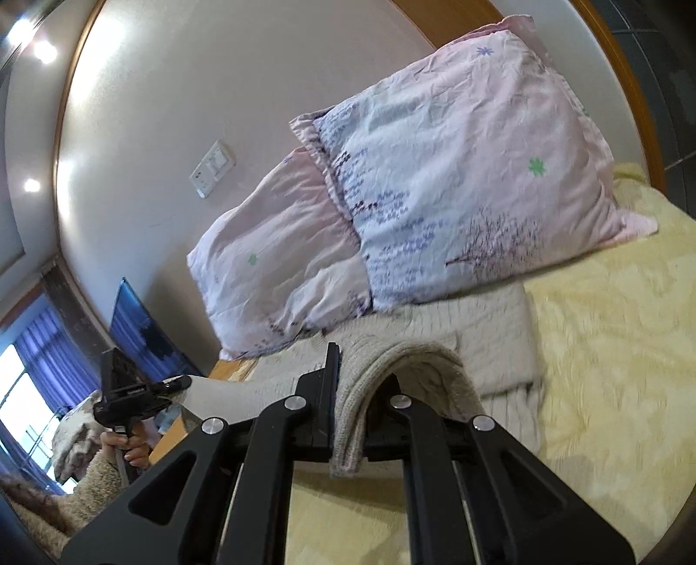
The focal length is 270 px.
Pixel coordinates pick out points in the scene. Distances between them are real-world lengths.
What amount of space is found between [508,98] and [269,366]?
625mm

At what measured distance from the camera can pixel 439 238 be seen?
13.03 inches

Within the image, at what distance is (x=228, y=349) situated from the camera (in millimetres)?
687

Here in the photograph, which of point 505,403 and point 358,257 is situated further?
point 358,257

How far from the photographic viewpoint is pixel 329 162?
450mm

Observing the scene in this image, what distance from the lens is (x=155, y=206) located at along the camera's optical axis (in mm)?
730

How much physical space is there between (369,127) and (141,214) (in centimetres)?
90.7

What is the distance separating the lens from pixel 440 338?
0.310 metres

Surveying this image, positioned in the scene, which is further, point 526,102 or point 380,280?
point 380,280

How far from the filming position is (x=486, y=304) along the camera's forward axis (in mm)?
294

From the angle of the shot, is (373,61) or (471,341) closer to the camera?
(471,341)

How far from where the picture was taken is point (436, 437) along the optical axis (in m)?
0.066

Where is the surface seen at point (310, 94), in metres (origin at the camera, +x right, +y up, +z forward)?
(-0.071, 0.375, 0.428)

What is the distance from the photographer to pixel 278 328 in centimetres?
55.8

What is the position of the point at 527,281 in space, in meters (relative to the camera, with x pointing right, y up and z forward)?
(0.236, 0.003, 0.292)

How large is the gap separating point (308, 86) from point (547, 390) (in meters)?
0.598

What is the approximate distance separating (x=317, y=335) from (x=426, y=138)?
0.396m
